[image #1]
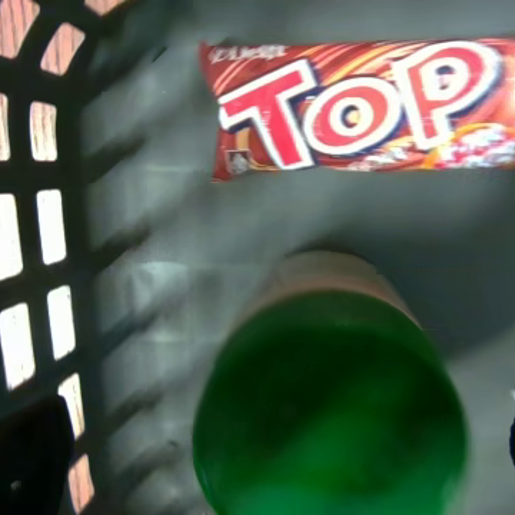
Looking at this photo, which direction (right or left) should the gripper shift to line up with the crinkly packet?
right
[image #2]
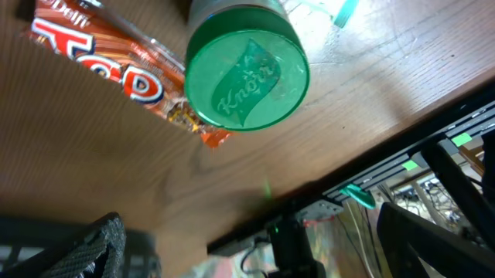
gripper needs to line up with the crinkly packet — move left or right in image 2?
left
